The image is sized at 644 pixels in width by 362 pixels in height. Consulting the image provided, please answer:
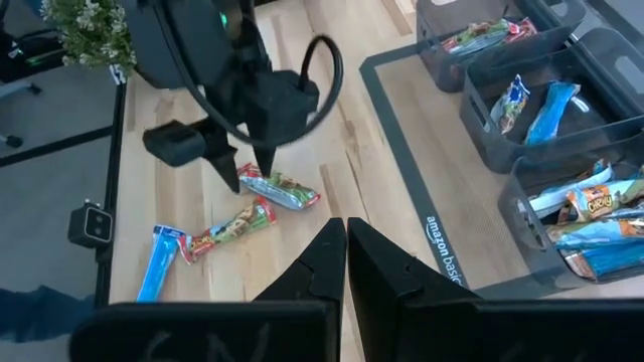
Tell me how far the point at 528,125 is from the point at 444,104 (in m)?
0.116

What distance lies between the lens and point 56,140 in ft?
5.867

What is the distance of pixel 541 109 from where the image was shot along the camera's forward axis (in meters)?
0.448

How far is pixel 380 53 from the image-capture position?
561 millimetres

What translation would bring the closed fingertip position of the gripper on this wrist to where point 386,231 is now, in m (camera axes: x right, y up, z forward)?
(0.075, -0.050, 0.309)

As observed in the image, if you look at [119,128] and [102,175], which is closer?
[119,128]

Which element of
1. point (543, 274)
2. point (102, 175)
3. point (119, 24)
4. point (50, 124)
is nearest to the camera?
point (543, 274)

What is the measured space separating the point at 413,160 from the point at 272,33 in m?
0.377

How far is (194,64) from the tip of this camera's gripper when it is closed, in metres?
0.169

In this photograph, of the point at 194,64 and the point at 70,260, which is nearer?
the point at 194,64

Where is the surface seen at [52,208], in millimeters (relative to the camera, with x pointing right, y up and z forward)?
(-1300, -148, 1578)

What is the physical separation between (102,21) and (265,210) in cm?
34.0

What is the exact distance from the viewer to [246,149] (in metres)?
0.513

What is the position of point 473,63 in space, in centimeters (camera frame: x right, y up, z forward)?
(20.1, 15.0, 42.6)

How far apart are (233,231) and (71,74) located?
2.275 meters

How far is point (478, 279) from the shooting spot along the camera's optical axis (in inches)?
14.82

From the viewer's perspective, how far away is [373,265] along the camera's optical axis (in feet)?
0.243

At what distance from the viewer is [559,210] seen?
0.373 metres

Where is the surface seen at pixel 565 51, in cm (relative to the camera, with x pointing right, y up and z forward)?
(34.3, 17.7, 45.4)

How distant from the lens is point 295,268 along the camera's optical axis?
7.0 centimetres

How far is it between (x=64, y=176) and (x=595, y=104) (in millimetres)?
2078

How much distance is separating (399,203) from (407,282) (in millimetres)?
379

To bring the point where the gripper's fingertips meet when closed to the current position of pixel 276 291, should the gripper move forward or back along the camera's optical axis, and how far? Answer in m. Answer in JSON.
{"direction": "back", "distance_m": 0.047}

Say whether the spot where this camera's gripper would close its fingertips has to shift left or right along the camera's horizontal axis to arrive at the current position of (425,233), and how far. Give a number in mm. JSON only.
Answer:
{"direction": "right", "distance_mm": 121}

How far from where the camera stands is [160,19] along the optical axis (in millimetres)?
196

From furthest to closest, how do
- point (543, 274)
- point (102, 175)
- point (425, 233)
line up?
1. point (102, 175)
2. point (425, 233)
3. point (543, 274)

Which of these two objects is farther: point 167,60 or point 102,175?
point 102,175
